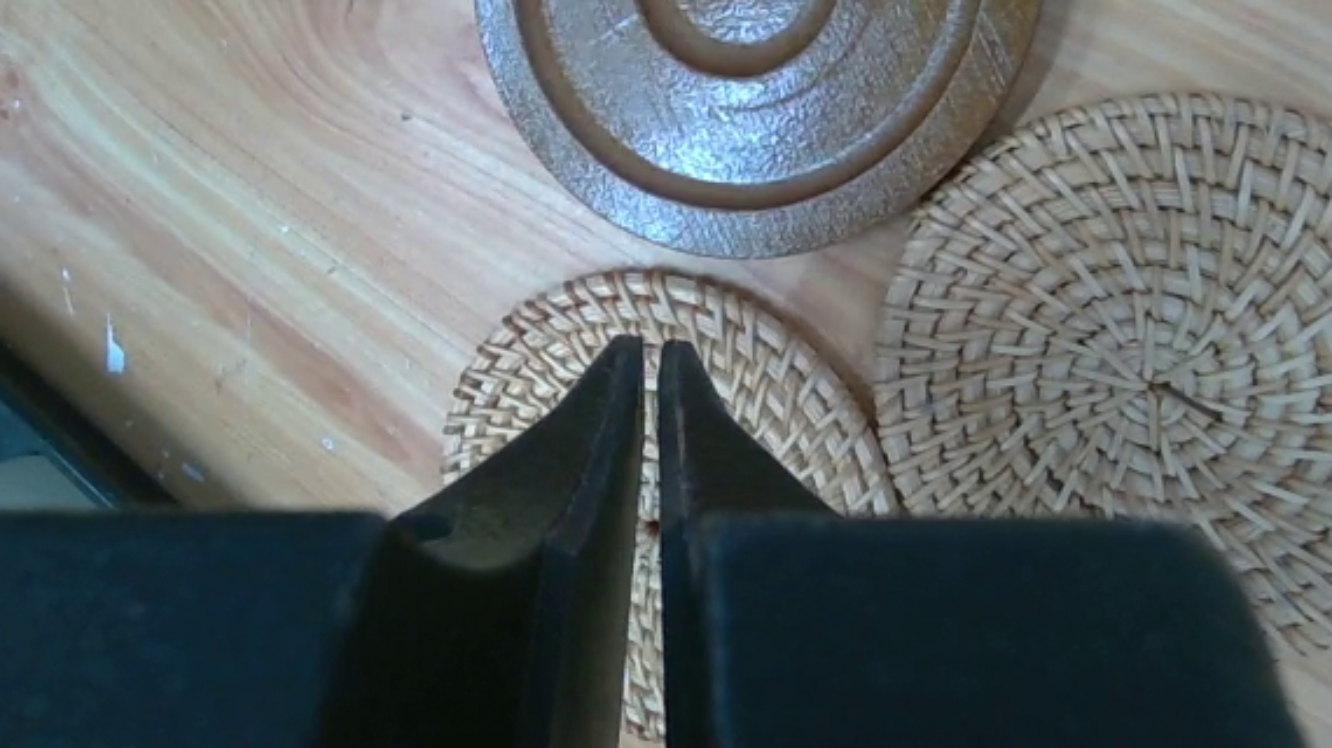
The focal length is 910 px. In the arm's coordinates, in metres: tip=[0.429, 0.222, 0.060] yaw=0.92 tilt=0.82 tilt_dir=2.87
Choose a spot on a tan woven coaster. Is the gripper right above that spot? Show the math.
Tan woven coaster: pixel (777, 386)
Where the gripper would land: (728, 317)
Gap right in the picture ≈ 0.010 m
Gap up in the picture ≈ -0.014 m
Picture right, in the arm's axes = (cos(yaw), sin(yaw)) = (cos(0.92), sin(0.92)) = (0.606, 0.796)
Picture up, in the arm's axes = (-sin(yaw), cos(yaw)) = (-0.796, 0.606)
Move = gap right × picture right + gap up × picture up = 0.010 × (0.606, 0.796) + (-0.014) × (-0.796, 0.606) = (0.017, -0.001) m
Target = tip + move = (0.429, 0.222) + (0.017, -0.001) = (0.446, 0.221) m
Length of the move = √(0.017² + (-0.001)²) = 0.017 m
Lined up (within 0.02 m)? 0.017 < 0.02, so yes
